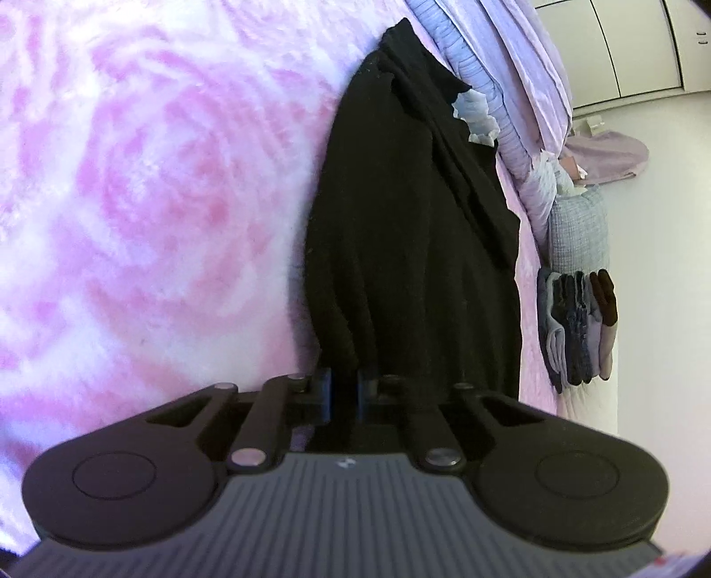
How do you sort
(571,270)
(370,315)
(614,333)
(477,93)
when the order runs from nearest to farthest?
(370,315) → (477,93) → (614,333) → (571,270)

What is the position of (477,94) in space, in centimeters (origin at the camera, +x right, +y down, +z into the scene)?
(20.5, -30.6, 43.7)

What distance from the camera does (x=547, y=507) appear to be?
0.041 m

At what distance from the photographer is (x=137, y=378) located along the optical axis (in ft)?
0.299

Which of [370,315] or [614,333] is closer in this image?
[370,315]

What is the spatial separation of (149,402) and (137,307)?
3.2cm

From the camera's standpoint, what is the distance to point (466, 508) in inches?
1.80

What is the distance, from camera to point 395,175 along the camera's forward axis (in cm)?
21.8

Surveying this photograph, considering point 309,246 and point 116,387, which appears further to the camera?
point 309,246

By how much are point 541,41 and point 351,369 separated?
2.374 ft

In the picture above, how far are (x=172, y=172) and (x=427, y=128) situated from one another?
23.8 centimetres

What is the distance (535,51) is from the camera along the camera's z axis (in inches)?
18.36

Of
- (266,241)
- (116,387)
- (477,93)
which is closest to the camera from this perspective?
(116,387)

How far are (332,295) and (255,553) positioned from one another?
12.7 centimetres

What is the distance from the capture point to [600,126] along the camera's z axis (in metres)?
1.607

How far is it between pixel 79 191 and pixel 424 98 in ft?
1.073

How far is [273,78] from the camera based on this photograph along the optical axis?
0.526 ft

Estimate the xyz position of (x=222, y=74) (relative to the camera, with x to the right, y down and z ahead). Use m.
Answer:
(-0.062, -0.106, 0.132)

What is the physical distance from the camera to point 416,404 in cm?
8.4

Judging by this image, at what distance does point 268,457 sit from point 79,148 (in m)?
0.116

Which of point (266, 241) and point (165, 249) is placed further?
point (266, 241)

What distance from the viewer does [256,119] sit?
0.485ft

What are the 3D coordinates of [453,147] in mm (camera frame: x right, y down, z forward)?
(117, -155, 335)
